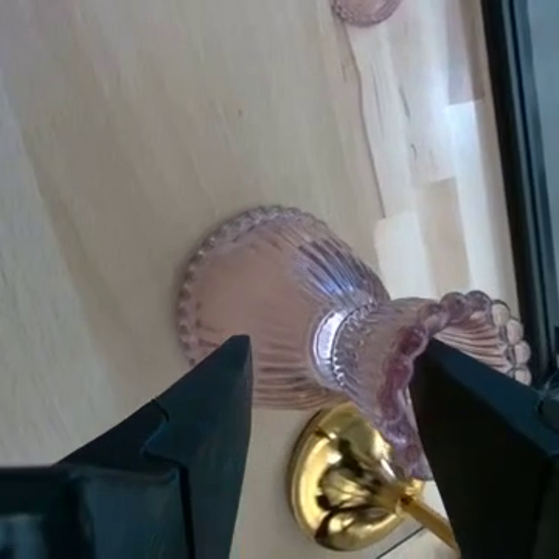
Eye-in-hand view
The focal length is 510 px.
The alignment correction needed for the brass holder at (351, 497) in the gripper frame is 12 millimeters to the right and 86 millimeters down.
